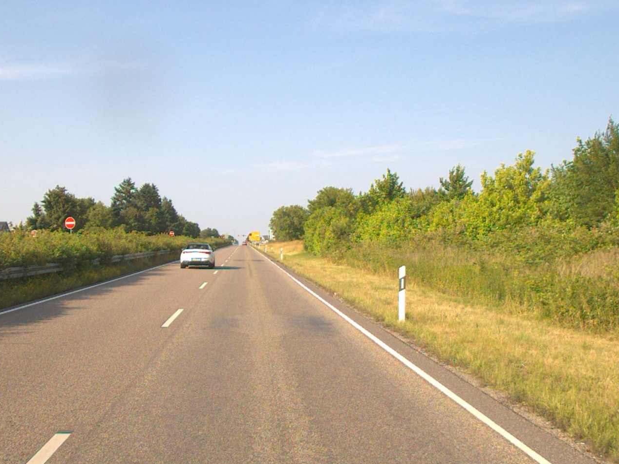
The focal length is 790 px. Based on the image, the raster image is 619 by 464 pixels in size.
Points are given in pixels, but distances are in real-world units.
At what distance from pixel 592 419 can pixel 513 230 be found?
30865mm

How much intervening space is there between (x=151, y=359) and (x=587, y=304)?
10000mm

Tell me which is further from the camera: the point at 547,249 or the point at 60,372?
the point at 547,249

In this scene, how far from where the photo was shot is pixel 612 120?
3486cm

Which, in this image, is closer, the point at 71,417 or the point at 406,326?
the point at 71,417

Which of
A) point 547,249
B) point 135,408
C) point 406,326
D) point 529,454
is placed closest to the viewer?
point 529,454

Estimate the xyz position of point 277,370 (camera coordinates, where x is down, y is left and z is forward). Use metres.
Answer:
(1.61, 0.39, 9.61)

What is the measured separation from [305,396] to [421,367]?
2518mm

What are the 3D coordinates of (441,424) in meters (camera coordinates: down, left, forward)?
(1.59, -1.13, 6.87)

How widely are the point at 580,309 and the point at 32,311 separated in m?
11.6

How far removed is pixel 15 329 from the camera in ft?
43.9

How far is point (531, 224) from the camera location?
117 feet

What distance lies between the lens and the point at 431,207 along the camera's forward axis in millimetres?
52943

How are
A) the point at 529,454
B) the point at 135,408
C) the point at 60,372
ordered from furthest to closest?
1. the point at 60,372
2. the point at 135,408
3. the point at 529,454

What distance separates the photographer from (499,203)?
43440 mm

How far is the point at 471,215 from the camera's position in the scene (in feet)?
149

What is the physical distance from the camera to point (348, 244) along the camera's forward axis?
59131 millimetres

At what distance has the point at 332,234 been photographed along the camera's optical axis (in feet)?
227

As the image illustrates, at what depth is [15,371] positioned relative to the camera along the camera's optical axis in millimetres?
9099

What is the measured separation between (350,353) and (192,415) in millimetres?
4520

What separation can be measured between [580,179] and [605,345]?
1066 inches

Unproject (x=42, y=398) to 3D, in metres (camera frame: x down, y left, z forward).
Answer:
(1.56, 2.62, 7.57)

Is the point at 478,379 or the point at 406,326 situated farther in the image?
the point at 406,326
